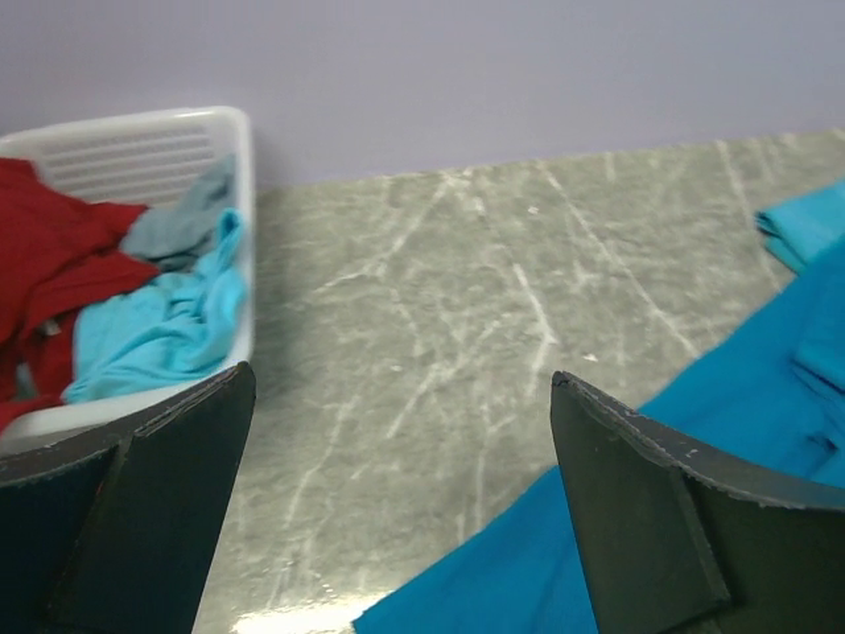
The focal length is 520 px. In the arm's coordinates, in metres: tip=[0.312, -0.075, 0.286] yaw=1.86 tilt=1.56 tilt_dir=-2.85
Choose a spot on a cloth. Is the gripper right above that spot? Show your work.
Cloth: at (160, 336)
Where the gripper would land: (415, 586)
Error right in the image: about -0.181 m
Error up in the image: about 0.135 m
Image right, in the arm's axes = (cos(yaw), sin(yaw)) = (cos(1.86), sin(1.86)) = (-0.285, 0.958)
Image up, in the arm's axes = (-sin(yaw), cos(yaw)) = (-0.958, -0.285)
Move = error right * image right + error up * image up = -0.181 * (-0.285, 0.958) + 0.135 * (-0.958, -0.285) = (-0.078, -0.212) m
New position = tip + move = (0.312, -0.075) + (-0.078, -0.212) = (0.234, -0.287) m
Distance to move = sqrt((-0.078)^2 + (-0.212)^2) = 0.226 m
Lined up (within 0.02 m)? 0.226 >= 0.02, so no
